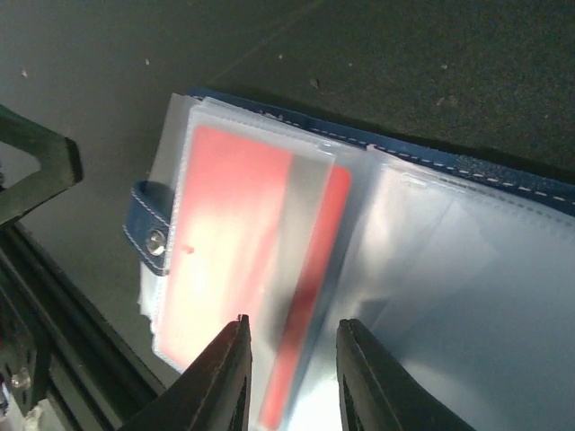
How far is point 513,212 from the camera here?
0.071 metres

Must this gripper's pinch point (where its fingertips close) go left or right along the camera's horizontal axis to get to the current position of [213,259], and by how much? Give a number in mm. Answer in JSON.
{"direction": "left", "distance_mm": 25}

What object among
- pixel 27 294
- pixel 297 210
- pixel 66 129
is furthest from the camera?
pixel 27 294

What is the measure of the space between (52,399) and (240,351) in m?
0.239

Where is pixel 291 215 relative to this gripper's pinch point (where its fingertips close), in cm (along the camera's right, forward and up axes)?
(-0.1, 0.0, 3.3)

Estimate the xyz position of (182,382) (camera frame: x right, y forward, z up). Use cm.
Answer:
(-1.8, 6.1, -2.9)

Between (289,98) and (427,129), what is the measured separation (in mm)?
45

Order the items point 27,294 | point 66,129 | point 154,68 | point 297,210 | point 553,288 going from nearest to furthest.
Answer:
point 553,288, point 297,210, point 154,68, point 66,129, point 27,294

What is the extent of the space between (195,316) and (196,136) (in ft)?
0.199

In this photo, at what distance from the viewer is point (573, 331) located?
6.7 cm

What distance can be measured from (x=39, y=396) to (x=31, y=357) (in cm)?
3.2

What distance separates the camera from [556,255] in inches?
2.64

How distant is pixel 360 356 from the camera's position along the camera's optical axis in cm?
7.1

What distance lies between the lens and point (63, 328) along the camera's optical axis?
229mm

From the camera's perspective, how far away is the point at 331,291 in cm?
9.7

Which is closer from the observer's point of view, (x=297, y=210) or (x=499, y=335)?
(x=499, y=335)

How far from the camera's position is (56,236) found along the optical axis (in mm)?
230

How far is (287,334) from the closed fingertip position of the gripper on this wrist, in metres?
0.006

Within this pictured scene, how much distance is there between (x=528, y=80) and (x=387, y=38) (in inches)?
1.38

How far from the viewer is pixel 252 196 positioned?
102 millimetres

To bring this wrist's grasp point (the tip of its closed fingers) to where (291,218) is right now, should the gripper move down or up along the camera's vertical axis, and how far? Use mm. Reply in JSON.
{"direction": "up", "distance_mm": 33}

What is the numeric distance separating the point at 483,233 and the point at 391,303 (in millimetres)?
27

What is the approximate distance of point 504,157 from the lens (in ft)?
0.252

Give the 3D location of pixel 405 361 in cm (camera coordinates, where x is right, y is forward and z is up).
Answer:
(3.0, 8.6, -3.6)

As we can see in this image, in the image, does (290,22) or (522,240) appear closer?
(522,240)

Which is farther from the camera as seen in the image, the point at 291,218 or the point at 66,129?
the point at 66,129

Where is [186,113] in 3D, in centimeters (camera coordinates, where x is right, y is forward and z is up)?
(-3.5, 12.6, 3.7)
